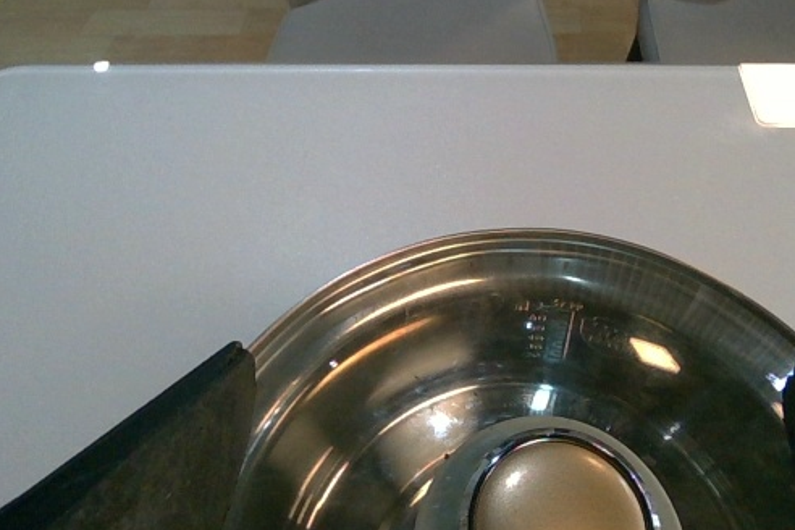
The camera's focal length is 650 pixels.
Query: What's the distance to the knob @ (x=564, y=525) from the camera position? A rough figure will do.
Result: 14 cm
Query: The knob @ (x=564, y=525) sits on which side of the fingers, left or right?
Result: right
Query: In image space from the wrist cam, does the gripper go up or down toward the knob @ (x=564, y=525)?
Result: down
